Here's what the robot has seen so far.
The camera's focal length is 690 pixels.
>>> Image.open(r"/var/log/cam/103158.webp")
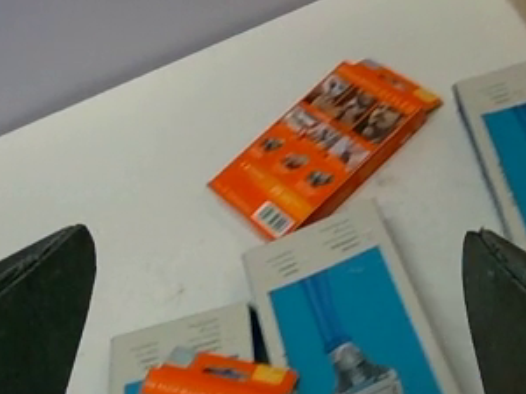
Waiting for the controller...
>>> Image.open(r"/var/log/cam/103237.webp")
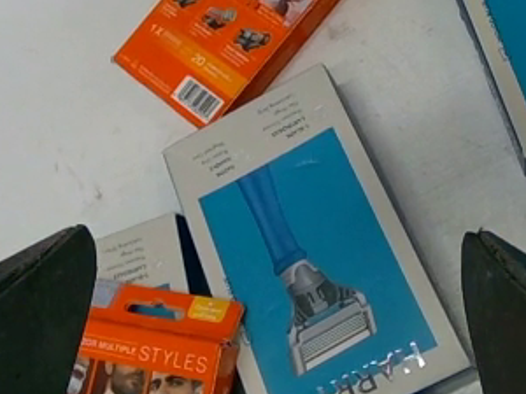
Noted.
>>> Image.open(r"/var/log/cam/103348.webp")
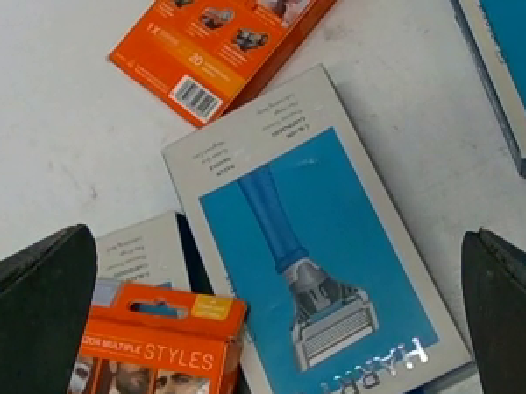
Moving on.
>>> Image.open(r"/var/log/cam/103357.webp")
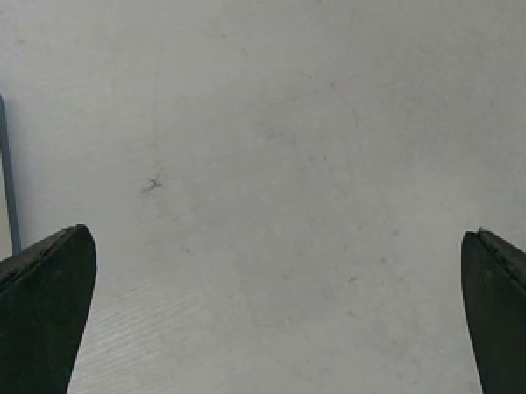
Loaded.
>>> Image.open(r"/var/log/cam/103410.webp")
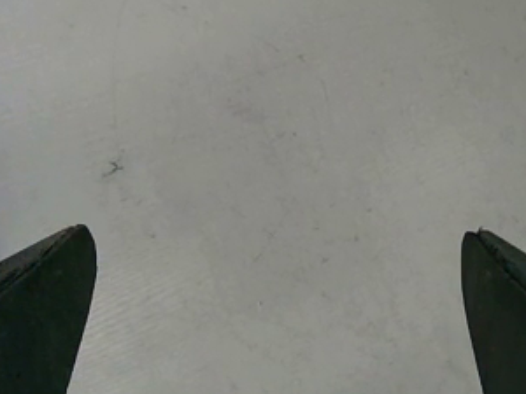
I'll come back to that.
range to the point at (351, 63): 445 millimetres.
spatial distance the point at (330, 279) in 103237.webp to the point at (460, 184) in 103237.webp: 94 millimetres.
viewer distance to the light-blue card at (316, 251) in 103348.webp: 377 millimetres.
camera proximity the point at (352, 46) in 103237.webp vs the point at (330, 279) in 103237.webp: The point at (330, 279) in 103237.webp.
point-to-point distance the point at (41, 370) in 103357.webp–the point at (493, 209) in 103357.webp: 379 millimetres.
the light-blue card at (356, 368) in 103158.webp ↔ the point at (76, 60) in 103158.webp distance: 459 millimetres.
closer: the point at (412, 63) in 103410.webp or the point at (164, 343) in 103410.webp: The point at (164, 343) in 103410.webp.
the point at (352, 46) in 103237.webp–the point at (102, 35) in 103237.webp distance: 194 millimetres.
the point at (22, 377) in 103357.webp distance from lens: 116 millimetres.
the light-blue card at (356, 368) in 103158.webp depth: 457 millimetres.
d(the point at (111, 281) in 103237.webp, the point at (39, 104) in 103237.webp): 178 millimetres.
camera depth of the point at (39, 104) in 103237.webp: 515 millimetres.
